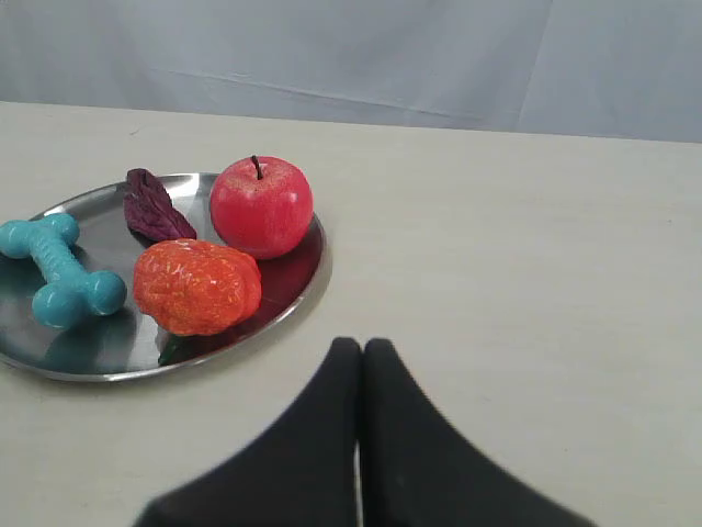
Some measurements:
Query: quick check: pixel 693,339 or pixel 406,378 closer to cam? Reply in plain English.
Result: Of pixel 693,339 and pixel 406,378, nearest the camera position is pixel 406,378.
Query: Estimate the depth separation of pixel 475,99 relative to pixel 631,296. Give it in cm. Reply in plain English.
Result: The depth of pixel 475,99 exceeds that of pixel 631,296 by 65.0 centimetres.
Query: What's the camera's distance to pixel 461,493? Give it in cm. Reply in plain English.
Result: The camera sees pixel 461,493 at a depth of 6.2 centimetres.
